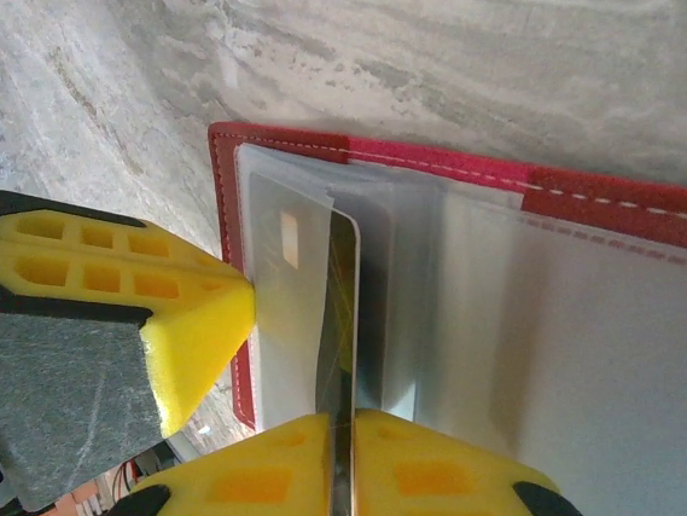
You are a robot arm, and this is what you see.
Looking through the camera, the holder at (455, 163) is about 8.0 centimeters away.
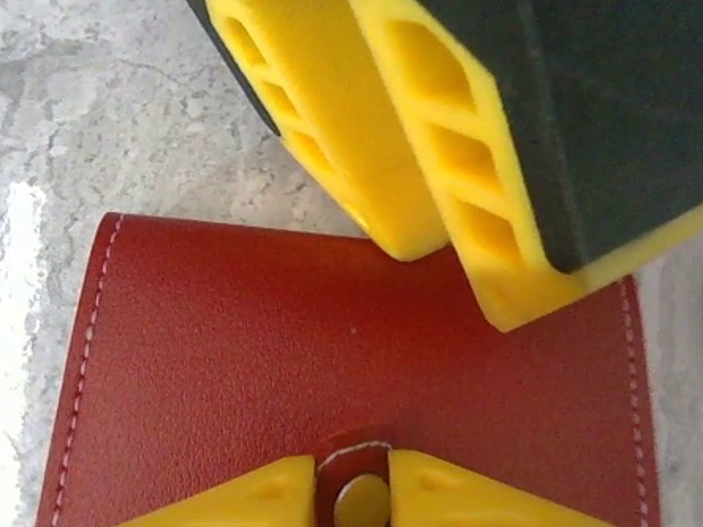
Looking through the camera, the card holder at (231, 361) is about 10.6 centimeters away.
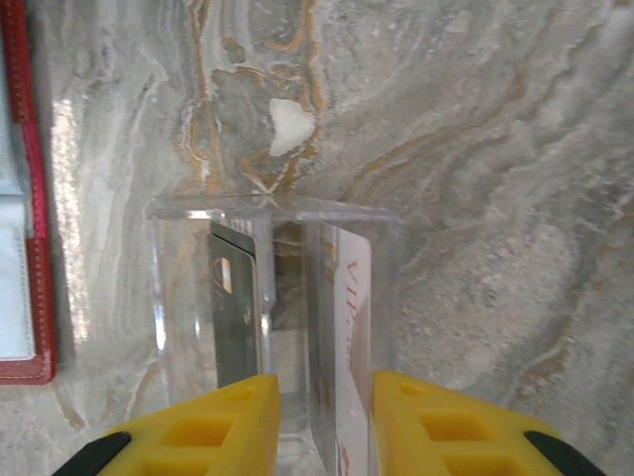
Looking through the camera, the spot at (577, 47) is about 15.0 centimeters away.
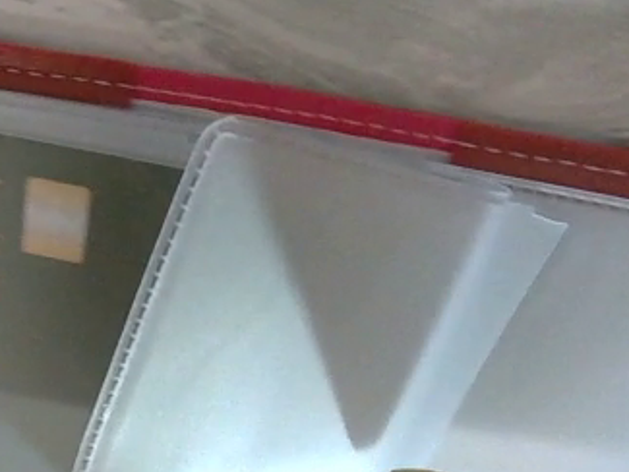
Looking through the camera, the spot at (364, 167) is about 9.9 centimeters away.
